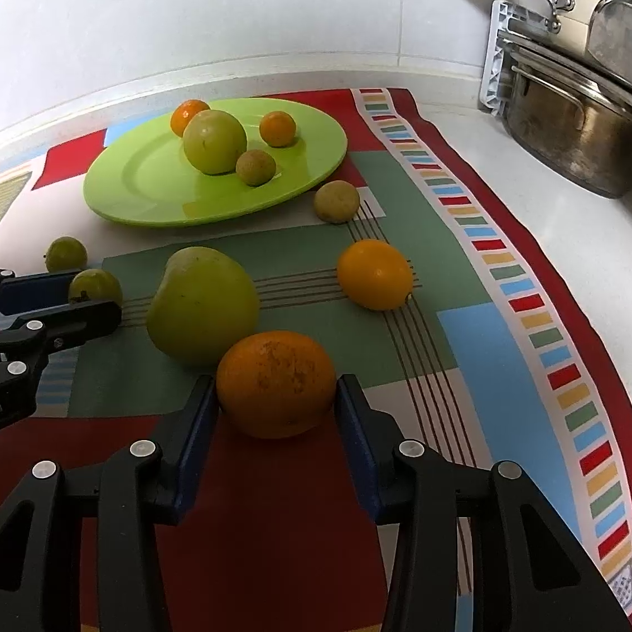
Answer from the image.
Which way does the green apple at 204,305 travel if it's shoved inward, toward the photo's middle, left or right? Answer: right
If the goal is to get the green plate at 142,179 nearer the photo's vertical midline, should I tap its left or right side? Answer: left
